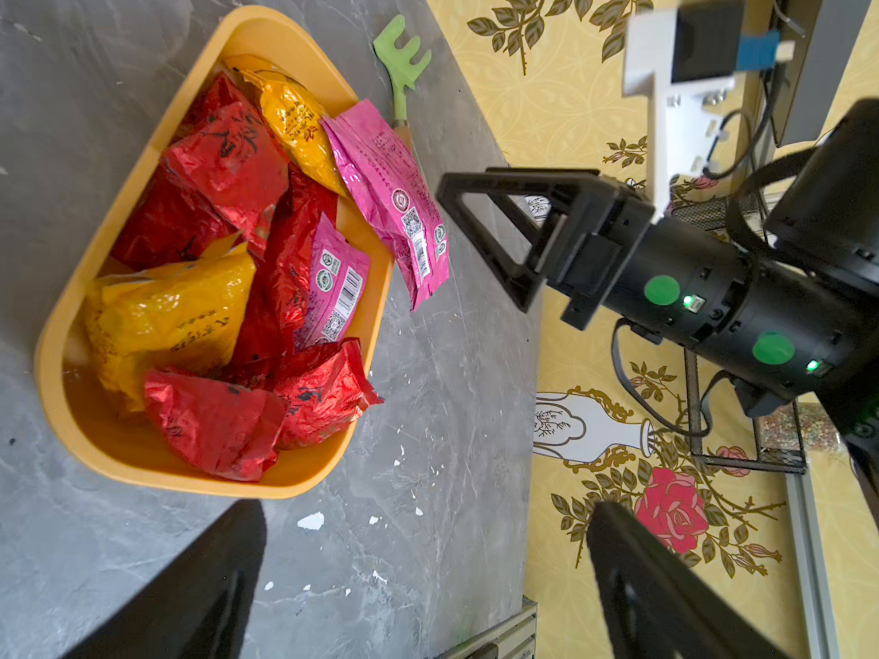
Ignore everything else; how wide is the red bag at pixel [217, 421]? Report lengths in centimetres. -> 5.3 cm.
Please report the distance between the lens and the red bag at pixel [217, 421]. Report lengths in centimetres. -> 16.1 cm.
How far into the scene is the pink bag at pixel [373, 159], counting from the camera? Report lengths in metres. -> 0.251 m.
